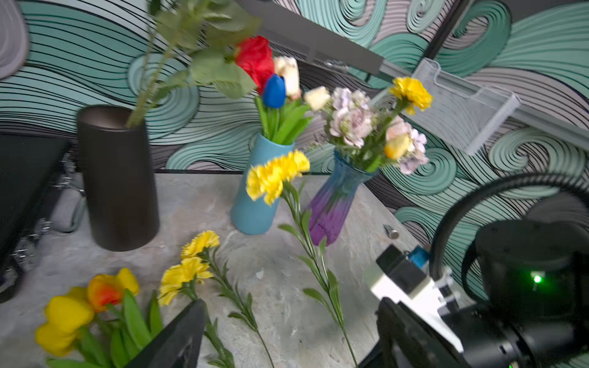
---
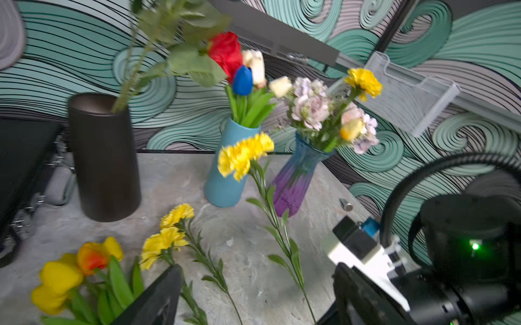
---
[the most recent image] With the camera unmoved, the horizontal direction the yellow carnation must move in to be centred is left.
